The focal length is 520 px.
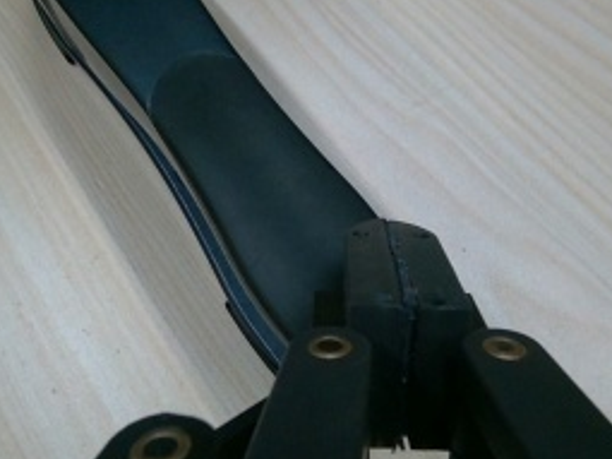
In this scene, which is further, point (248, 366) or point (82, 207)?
point (82, 207)

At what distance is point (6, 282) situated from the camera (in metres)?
0.199

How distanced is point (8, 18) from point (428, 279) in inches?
9.64

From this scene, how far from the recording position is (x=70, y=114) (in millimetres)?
224

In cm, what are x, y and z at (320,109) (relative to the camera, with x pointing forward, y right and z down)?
(21.8, 0.6, -5.0)

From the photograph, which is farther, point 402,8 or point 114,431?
point 402,8

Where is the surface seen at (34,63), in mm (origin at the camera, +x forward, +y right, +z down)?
(235, -118, -72)

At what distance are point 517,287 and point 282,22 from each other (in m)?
0.152

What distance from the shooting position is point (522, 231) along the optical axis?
19.4 centimetres

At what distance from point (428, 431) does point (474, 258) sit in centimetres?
12.1

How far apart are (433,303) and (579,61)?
0.634 ft

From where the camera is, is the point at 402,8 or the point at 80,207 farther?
the point at 402,8

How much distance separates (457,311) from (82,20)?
160 millimetres

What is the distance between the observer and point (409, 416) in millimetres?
80

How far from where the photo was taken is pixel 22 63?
0.235m

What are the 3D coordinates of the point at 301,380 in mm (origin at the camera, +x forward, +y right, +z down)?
(65, 0, 19)

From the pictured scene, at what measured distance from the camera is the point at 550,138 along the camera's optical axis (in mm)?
207

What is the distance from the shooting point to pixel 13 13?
24.6 centimetres

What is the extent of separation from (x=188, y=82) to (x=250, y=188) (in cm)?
4.8

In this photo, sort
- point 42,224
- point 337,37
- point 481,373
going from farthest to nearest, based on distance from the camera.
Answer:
point 337,37 > point 42,224 > point 481,373

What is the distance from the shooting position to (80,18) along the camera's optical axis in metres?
0.176

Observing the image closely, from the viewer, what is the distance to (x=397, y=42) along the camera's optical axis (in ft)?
0.751

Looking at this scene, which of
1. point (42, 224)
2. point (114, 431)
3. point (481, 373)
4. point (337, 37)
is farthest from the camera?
point (337, 37)
